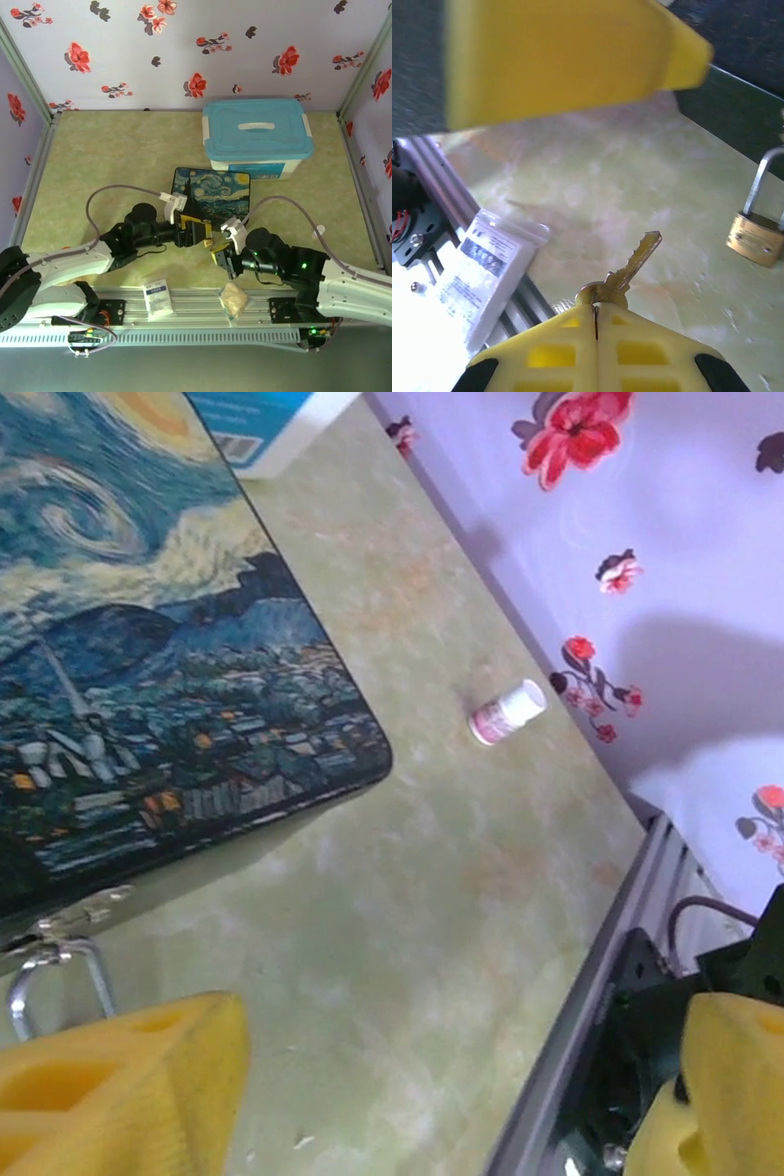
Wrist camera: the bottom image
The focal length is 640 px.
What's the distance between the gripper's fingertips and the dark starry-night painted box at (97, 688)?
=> 124 millimetres.
